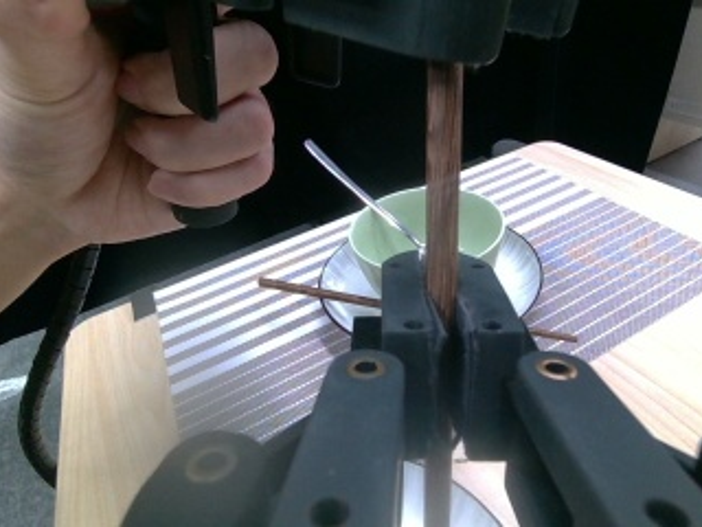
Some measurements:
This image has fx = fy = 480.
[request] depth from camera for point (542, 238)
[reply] 44.4 centimetres
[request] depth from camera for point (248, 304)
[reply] 45.1 centimetres
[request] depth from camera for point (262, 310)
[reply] 43.8 centimetres
